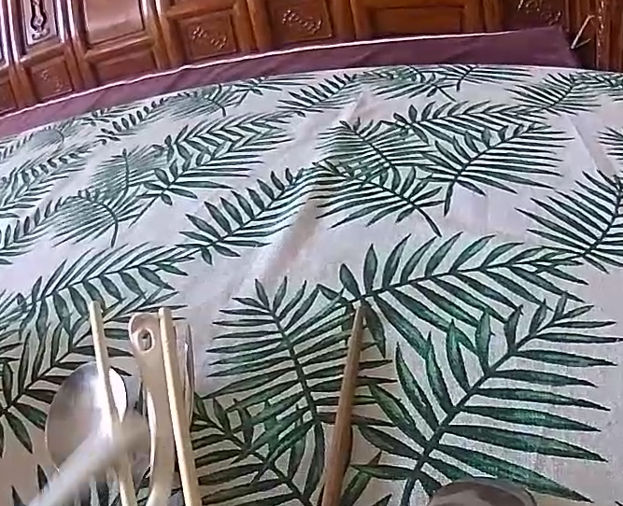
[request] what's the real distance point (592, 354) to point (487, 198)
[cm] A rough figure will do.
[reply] roughly 13 centimetres
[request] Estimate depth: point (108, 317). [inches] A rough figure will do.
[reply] 11 inches, roughly.
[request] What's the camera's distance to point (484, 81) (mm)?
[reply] It's roughly 491 millimetres from the lens.
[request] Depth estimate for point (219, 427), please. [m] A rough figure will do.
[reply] The camera is 0.22 metres from point (219, 427).
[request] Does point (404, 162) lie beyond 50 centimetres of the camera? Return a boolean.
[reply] false
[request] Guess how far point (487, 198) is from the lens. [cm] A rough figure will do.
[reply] About 32 centimetres.
